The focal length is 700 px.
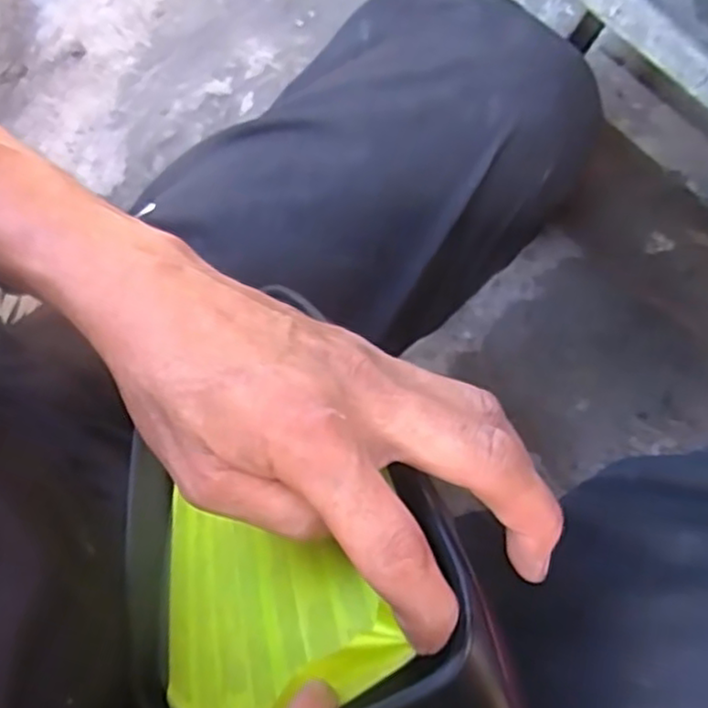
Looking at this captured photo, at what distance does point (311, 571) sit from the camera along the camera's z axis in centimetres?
26.8

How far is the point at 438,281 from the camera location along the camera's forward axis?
0.395 metres

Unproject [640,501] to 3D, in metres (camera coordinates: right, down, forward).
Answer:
(0.134, 0.069, 0.349)

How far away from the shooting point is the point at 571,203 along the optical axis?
0.751 metres

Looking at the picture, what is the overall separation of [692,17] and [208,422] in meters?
0.388

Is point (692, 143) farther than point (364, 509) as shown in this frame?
Yes

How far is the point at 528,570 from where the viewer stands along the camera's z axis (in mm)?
240

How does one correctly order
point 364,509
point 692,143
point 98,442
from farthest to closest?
point 692,143
point 98,442
point 364,509

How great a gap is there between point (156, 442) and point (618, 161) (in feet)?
2.232

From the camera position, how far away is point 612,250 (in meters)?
0.765

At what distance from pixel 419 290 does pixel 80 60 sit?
0.635 meters

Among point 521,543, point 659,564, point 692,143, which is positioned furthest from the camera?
point 692,143

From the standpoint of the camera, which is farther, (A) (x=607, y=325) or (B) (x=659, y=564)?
(A) (x=607, y=325)

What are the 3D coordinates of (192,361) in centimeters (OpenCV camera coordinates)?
(-5.3, 0.2, 22.4)

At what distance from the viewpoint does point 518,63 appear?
353mm

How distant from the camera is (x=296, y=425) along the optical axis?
207 mm

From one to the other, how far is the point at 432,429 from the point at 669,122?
1.918 ft

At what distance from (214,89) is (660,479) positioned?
2.071 ft

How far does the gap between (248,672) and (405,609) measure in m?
0.091

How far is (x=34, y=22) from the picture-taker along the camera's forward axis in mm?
818

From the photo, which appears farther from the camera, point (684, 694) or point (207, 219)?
point (207, 219)

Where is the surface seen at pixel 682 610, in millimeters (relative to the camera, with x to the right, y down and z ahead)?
(130, 102, 298)

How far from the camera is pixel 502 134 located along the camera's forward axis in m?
0.354
